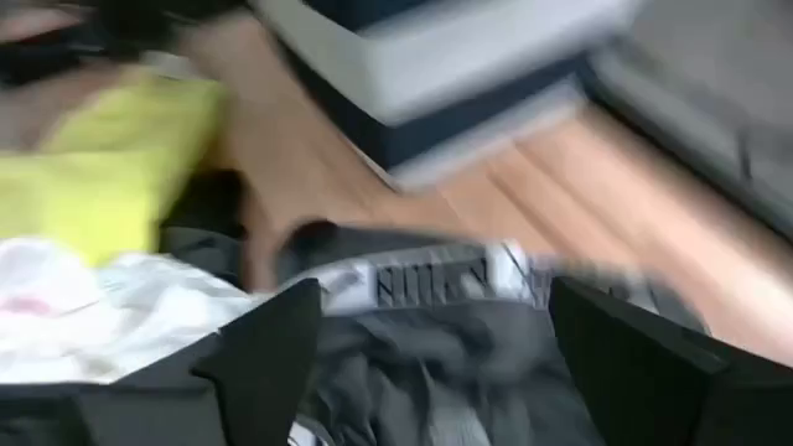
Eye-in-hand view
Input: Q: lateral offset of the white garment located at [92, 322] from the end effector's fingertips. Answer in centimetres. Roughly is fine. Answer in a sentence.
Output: The lateral shift required before the jaws line up with the white garment located at [92, 322] is 18 centimetres to the left.
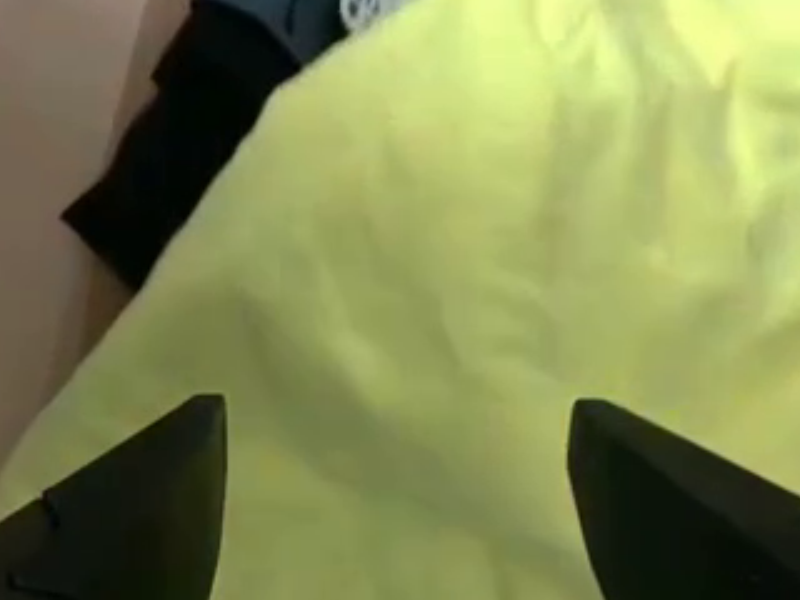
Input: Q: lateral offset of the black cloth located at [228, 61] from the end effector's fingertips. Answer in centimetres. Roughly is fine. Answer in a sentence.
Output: The lateral shift required before the jaws line up with the black cloth located at [228, 61] is 4 centimetres to the left.
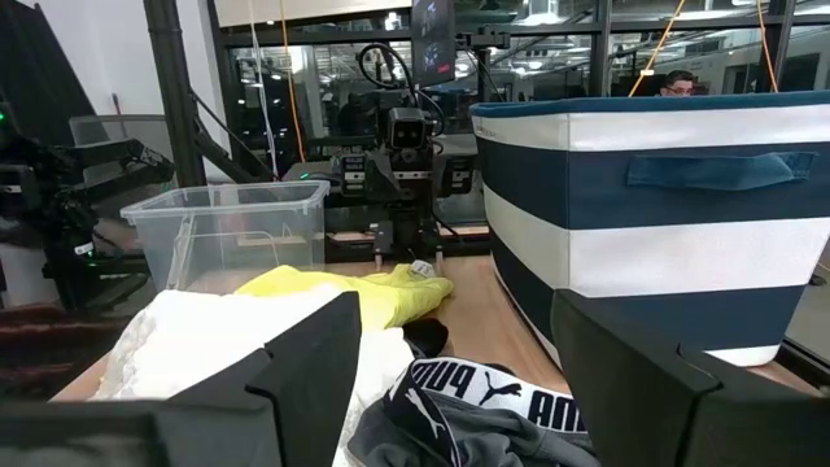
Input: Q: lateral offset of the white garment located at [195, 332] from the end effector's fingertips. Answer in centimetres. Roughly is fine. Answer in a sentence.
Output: The lateral shift required before the jaws line up with the white garment located at [195, 332] is 18 centimetres to the left.
